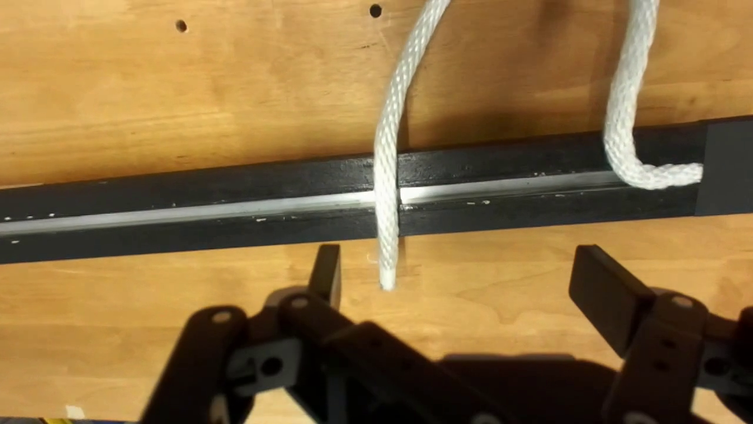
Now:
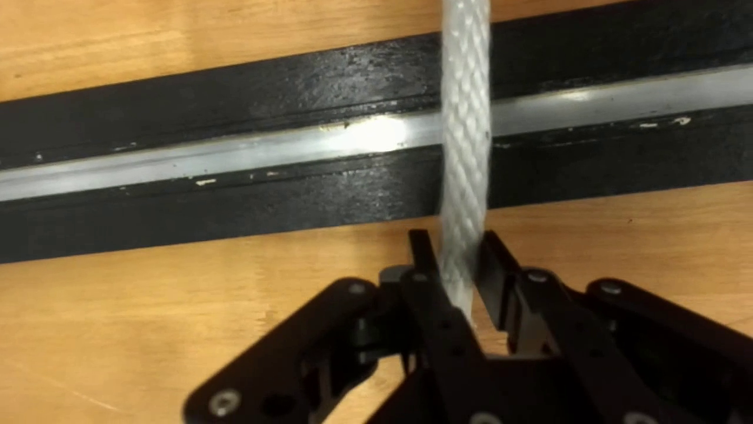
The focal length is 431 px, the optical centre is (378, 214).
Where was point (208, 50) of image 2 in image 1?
[249, 124]
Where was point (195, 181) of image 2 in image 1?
[255, 219]
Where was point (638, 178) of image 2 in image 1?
[469, 225]
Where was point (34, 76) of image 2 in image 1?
[142, 134]
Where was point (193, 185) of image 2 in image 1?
[254, 220]
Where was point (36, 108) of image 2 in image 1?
[170, 181]
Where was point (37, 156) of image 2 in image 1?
[173, 204]
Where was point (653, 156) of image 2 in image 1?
[476, 216]
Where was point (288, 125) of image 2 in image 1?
[302, 195]
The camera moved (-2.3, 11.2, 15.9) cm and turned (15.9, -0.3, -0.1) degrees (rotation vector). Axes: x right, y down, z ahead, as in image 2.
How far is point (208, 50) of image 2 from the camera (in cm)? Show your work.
In image 1: (249, 124)
Lens distortion: small
Without the rotation = (249, 124) rotated by (-15.9, 0.3, 0.1) degrees = (254, 245)
Parallax in y = 245 - 50 = 195 px
Pixels from centre = 245 - 214 = 31 px
Depth = (focal length * move down - pixels from centre * move ahead) / parallax = (431 * 11.2 - 31 * 15.9) / 195 = (4827.2 - 492.9) / 195 = 4334.3 / 195 = 22.2 cm
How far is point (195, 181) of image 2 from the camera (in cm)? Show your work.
In image 1: (255, 219)
Lens distortion: small
Without the rotation = (255, 219) rotated by (-15.9, 0.3, 0.1) degrees = (252, 342)
Parallax in y = 342 - 181 = 161 px
Pixels from centre = 342 - 214 = 128 px
Depth = (focal length * move down - pixels from centre * move ahead) / parallax = (431 * 11.2 - 128 * 15.9) / 161 = (4827.2 - 2035.2) / 161 = 2792 / 161 = 17.3 cm
